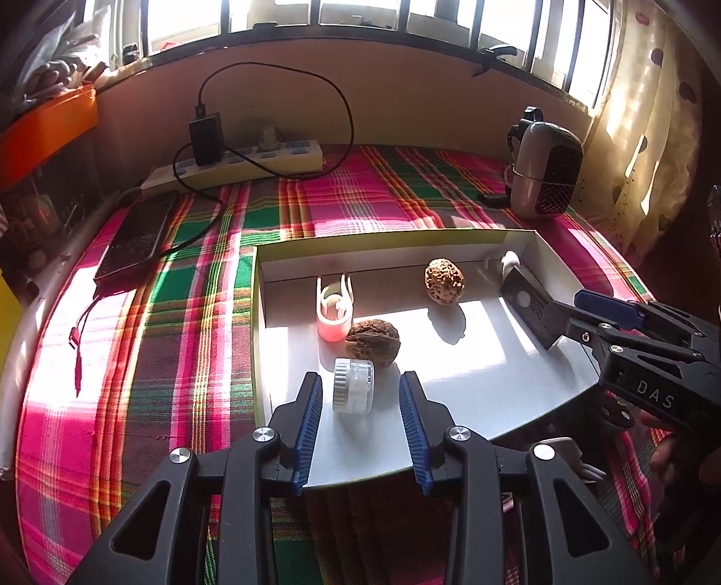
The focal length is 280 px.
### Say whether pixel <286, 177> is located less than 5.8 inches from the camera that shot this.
no

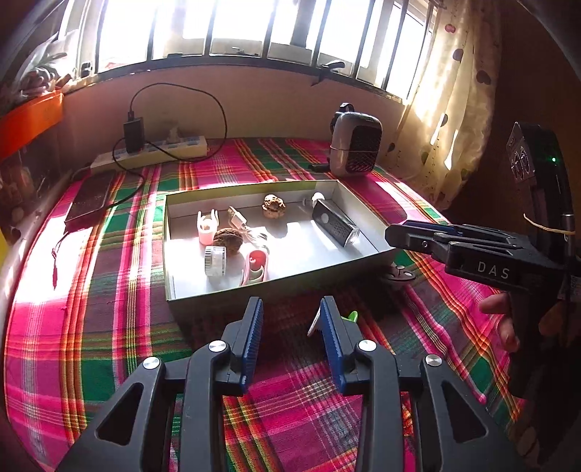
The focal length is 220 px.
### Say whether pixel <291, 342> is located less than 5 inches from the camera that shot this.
no

